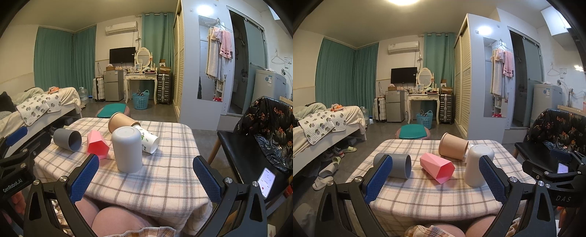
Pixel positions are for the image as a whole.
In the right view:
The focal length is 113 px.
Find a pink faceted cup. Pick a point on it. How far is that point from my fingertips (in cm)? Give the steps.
Where the fingertips would meet: at (435, 154), depth ≈ 13.1 cm
Pink faceted cup: at (438, 167), depth ≈ 27.0 cm
Forward = object depth - fingertip depth = 27.0 - 13.1 = 13.9 cm
Right of the fingertips ≈ 0.7 cm
Down from the fingertips ≈ 7.4 cm
Distance = sqrt(forward^2 + right^2 + down^2) = sqrt(13.9^2 + 0.7^2 + 7.4^2) = 15.8 cm
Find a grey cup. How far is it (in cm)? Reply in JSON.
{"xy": [398, 165], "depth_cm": 27.0}
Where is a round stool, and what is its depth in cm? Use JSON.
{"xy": [413, 131], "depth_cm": 82.0}
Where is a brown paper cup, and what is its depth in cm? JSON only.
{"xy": [453, 149], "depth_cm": 37.5}
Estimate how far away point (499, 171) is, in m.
0.078
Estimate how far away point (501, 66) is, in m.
1.208
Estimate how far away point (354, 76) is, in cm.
280.7
